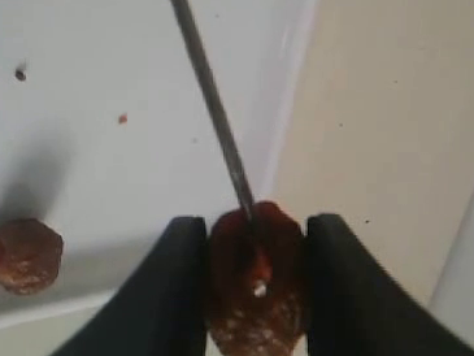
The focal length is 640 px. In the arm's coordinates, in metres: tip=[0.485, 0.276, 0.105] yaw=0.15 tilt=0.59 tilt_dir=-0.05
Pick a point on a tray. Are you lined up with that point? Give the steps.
Tray: at (8, 29)
Where the gripper would land: (50, 46)
Error right in the picture ≈ -0.012 m
Error up in the picture ≈ 0.008 m
Picture right, in the arm's axes = (cos(yaw), sin(yaw)) = (cos(0.15), sin(0.15)) = (0.989, 0.149)
Picture up, in the arm's axes = (-sin(yaw), cos(yaw)) = (-0.149, 0.989)
Move = error right × picture right + error up × picture up = -0.012 × (0.989, 0.149) + 0.008 × (-0.149, 0.989) = (-0.013, 0.006) m
Target = tip + move = (0.485, 0.276) + (-0.013, 0.006) = (0.472, 0.282) m
Distance to move = √((-0.013)² + 0.006²) = 0.014 m
Lined up (within 0.02 m)? 0.014 < 0.02, so yes
